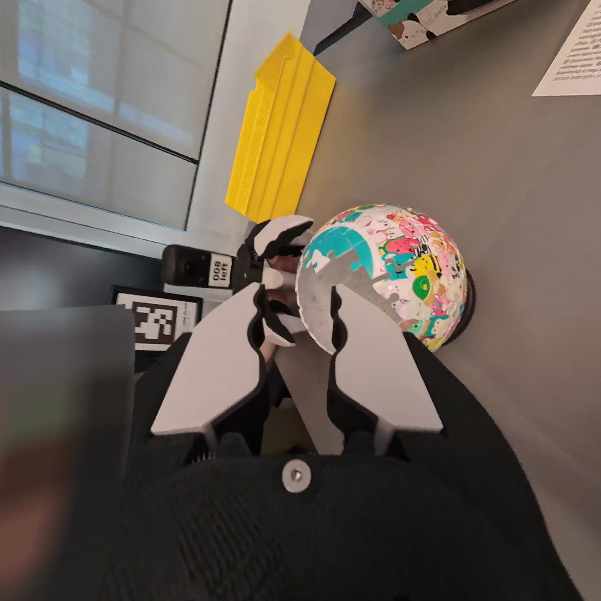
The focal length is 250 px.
How far does the camera sit from pixel (586, 264)? Measure in centimeters. Leave out the unit.
Answer: 15
What is the depth value of pixel (143, 183)? Measure in centimeters. Leave out the unit.
Answer: 246
Which object lies further away from the lens, pixel (243, 221) or pixel (458, 13)?
Answer: pixel (243, 221)
Check the photo: how much farther is pixel (108, 140) than pixel (584, 166)? Measure in centimeters. Leave out the unit.
Answer: 207
What is the distance between pixel (143, 183) and pixel (243, 221), measured point to point? Measure in centimeters. Leave out the unit.
Answer: 101
